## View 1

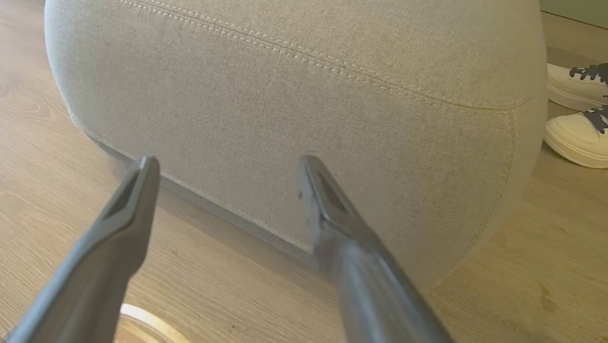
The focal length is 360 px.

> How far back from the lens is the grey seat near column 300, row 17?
Approximately 30.7 centimeters.
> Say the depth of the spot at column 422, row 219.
I'd estimate 34.0 centimeters.
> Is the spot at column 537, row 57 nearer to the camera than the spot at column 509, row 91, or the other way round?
It looks like the spot at column 509, row 91 is nearer.
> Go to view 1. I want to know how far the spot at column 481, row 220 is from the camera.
The camera is 34.4 centimeters from the spot at column 481, row 220.
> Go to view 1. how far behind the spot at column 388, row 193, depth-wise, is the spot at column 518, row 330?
Just about 23.3 centimeters.
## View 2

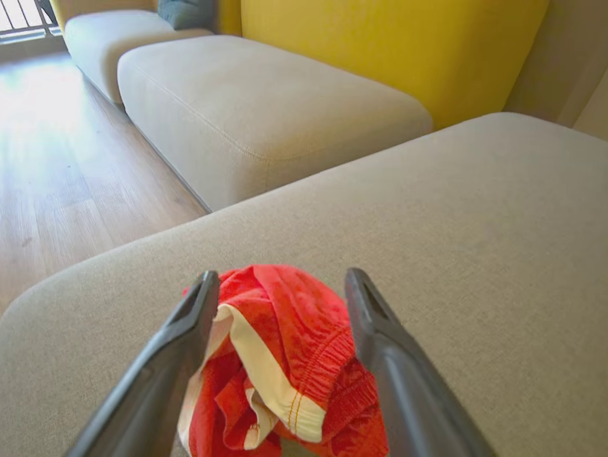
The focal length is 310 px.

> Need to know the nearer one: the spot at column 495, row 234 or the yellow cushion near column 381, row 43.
The nearer one is the spot at column 495, row 234.
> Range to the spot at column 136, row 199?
It's roughly 100.1 centimeters from the lens.
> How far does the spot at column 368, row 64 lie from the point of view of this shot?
Around 86.5 centimeters.
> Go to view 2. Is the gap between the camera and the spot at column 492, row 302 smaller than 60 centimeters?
Yes.
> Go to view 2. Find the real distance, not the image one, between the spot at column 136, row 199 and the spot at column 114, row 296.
79.0 centimeters
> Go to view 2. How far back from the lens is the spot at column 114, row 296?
Somewhere near 31.6 centimeters.
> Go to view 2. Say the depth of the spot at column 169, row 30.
Roughly 130.7 centimeters from the viewpoint.
